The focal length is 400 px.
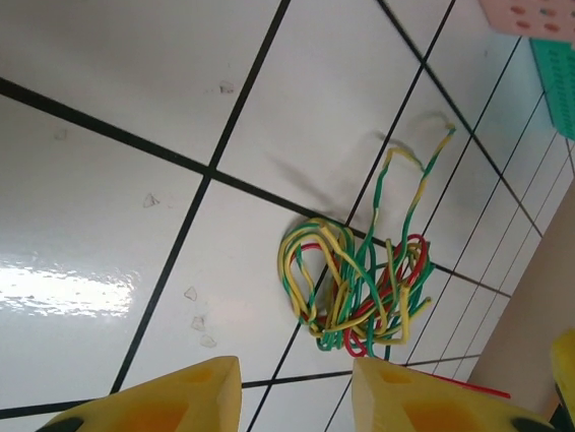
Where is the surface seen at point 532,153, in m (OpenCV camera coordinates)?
(0.252, -0.064, 0.410)

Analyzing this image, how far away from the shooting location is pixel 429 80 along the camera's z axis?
231 mm

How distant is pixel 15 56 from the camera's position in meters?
0.10

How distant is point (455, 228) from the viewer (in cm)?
34.1

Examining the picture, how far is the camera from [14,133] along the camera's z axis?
4.20 inches

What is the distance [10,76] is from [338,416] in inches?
12.39

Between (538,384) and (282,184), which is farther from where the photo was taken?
(538,384)

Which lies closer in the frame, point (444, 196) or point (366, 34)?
point (366, 34)

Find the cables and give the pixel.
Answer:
(359,288)

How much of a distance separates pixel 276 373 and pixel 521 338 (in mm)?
550

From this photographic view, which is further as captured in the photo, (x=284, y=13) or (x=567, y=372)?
(x=567, y=372)

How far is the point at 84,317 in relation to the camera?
0.14 metres

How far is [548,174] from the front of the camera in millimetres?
480

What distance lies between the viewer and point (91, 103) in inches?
4.60

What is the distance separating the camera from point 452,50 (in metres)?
0.24

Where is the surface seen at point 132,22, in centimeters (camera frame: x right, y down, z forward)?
(-4.4, -5.5, 11.6)

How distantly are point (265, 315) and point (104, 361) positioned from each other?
81 mm

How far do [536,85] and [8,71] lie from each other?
0.39 meters
